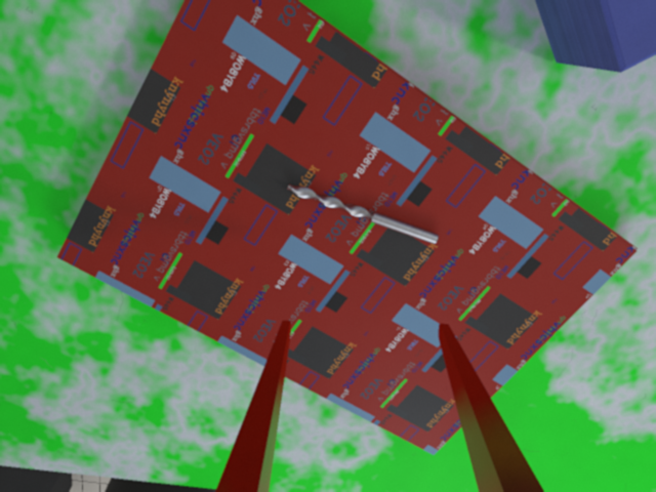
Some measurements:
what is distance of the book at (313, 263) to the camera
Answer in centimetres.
21.7
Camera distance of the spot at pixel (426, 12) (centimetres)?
18.8
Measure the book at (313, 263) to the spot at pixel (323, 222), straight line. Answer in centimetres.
2.0
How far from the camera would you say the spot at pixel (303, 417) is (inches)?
10.5
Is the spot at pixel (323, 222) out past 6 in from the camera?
Yep.
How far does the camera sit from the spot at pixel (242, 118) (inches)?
7.5
